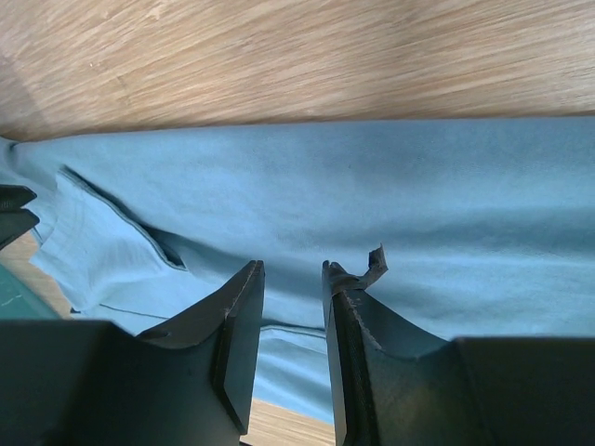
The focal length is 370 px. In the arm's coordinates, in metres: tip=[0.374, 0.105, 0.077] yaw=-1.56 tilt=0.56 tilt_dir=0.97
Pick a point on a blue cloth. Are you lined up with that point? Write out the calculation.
Blue cloth: pixel (371, 186)
Where the gripper would land: (343, 204)
Offset right in the image ≈ 0.013 m
Offset up in the image ≈ 0.015 m
Image right, in the arm's axes = (cos(yaw), sin(yaw)) = (cos(-1.56), sin(-1.56)) = (0.011, -1.000)
Image up, in the arm's axes = (-sin(yaw), cos(yaw)) = (1.000, 0.011)
Move = offset right × image right + offset up × image up = 0.013 × (0.011, -1.000) + 0.015 × (1.000, 0.011) = (0.015, -0.013) m
New position = tip + move = (0.374, 0.105) + (0.015, -0.013) = (0.389, 0.092) m
Distance to move = √(0.015² + (-0.013)²) = 0.01985 m
Lined up (within 0.02 m)? 0.01985 < 0.02, so yes
